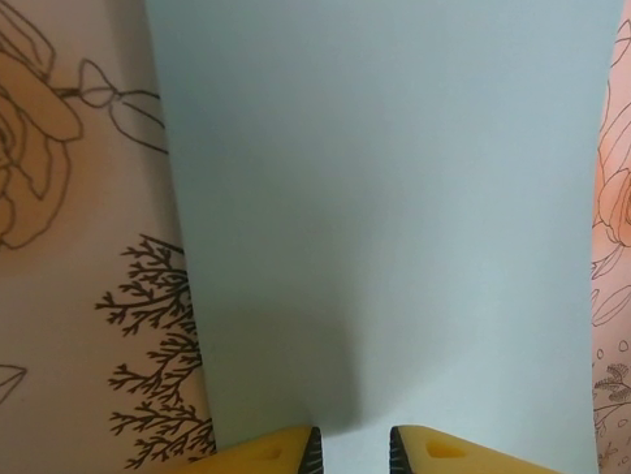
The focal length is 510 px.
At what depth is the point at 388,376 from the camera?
0.098 m

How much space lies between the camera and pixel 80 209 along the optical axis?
0.063 meters

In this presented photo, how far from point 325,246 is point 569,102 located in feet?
0.204

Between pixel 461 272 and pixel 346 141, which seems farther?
pixel 461 272

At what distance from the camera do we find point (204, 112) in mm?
67

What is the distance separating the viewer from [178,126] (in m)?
0.066

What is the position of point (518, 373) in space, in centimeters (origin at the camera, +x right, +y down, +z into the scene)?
(5.0, 3.4, 12.1)

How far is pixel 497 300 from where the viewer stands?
0.108 metres

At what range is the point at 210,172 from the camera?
69 mm

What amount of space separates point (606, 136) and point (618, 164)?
1.0 centimetres

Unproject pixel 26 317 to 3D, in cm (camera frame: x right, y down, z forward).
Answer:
(-3.5, 1.0, 6.3)

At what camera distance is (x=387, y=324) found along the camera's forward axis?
9.3cm

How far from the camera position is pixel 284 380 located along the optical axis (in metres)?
0.085

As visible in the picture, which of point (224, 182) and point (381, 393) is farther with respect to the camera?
point (381, 393)

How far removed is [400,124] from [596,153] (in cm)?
5.9

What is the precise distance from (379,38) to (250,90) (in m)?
0.022

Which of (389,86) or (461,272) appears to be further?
(461,272)

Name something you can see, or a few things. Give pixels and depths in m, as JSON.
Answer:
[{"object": "paper", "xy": [394, 182], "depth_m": 0.085}]
